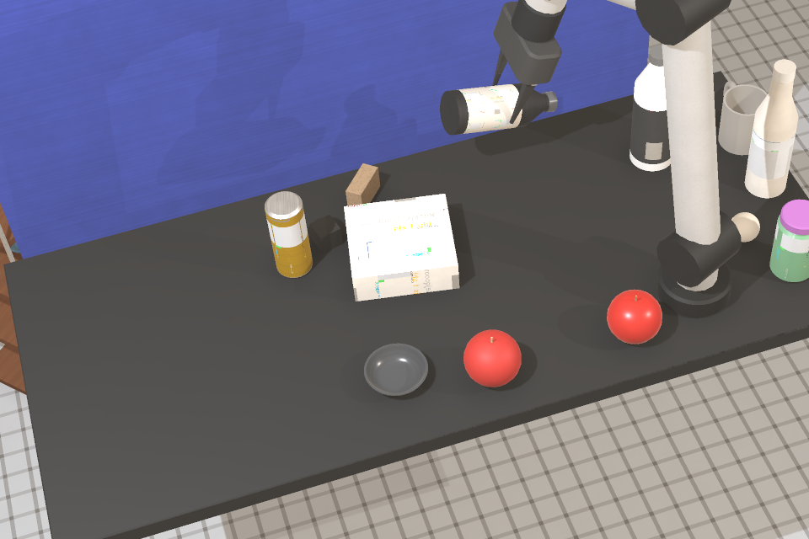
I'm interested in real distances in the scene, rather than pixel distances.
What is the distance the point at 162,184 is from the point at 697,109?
1.089 metres

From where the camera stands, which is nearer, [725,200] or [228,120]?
[725,200]

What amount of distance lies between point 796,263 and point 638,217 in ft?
0.815

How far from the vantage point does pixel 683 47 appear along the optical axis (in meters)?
1.754

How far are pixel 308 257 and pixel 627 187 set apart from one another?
19.36 inches

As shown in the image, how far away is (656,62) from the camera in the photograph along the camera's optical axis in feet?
6.861

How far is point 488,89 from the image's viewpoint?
215.8 cm

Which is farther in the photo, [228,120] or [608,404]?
[608,404]

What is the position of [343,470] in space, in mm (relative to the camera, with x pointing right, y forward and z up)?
(-80, 1935, -263)

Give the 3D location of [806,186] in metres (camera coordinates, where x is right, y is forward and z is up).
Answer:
(0.919, 3.379, 0.190)

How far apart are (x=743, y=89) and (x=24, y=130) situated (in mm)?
1138

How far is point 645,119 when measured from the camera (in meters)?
2.156

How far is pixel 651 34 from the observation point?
1.756m

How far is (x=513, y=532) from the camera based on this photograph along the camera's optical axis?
2848mm

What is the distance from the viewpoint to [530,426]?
118.26 inches

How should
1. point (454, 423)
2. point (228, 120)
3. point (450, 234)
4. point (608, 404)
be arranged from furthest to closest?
point (608, 404) → point (228, 120) → point (450, 234) → point (454, 423)

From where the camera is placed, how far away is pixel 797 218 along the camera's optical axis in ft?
6.555
